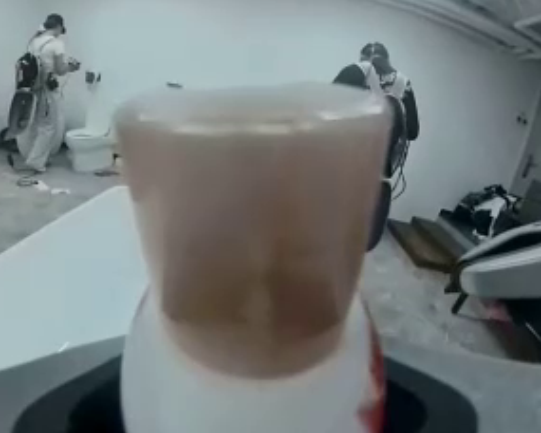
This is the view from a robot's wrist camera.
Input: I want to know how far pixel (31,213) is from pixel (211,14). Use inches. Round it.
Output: 113 inches.
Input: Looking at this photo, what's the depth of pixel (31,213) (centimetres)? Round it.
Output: 187 centimetres.
